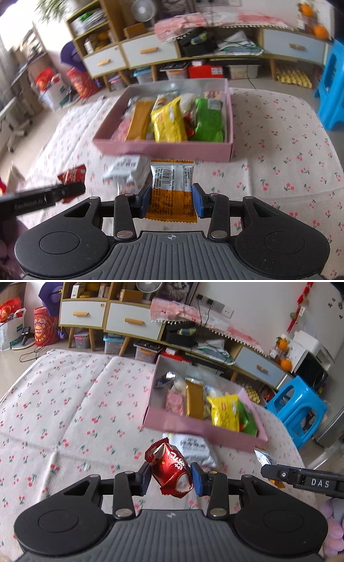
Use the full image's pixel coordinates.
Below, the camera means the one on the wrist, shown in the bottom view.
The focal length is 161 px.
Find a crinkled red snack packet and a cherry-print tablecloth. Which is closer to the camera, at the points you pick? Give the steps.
Crinkled red snack packet: pixel (170, 470), depth: about 13.5 cm
Cherry-print tablecloth: pixel (65, 411), depth: about 22.6 cm
Comparison: 13.5 < 22.6
Closer: crinkled red snack packet
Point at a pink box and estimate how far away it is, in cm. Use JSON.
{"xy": [204, 431], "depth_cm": 26.1}
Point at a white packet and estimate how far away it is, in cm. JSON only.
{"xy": [193, 448], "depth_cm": 23.3}
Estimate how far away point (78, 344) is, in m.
0.940
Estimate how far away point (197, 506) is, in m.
0.199
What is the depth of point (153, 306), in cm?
75.2
